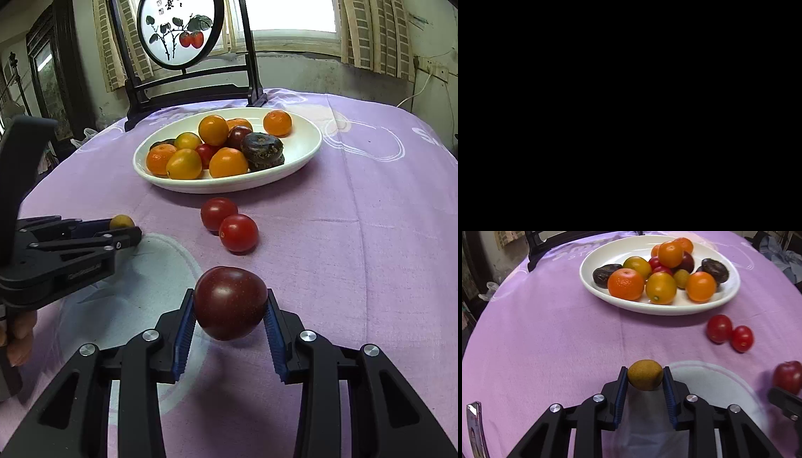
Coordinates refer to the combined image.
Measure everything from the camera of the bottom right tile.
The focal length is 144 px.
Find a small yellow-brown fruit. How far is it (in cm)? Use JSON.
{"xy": [645, 377], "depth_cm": 10.9}
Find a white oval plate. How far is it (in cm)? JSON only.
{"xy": [690, 307], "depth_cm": 13.0}
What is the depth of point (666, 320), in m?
0.167
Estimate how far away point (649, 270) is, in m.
0.180
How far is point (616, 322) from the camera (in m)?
0.166
